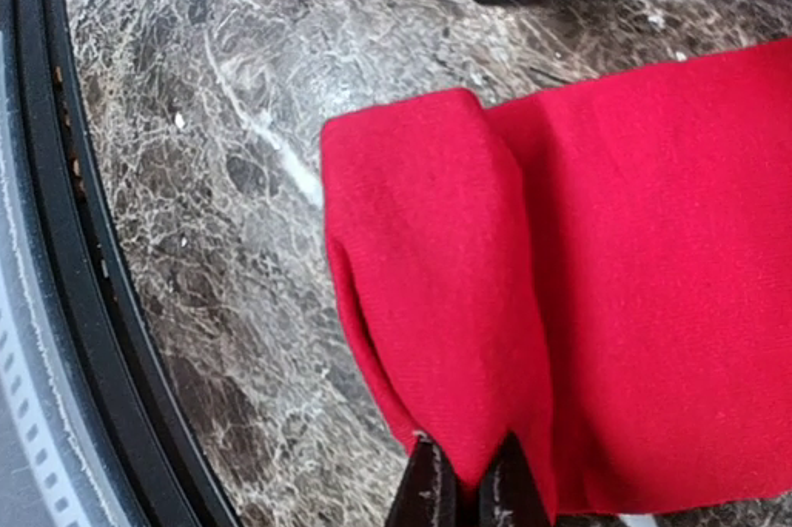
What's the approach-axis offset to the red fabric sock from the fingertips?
1.9cm
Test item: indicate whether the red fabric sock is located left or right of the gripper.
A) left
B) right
B
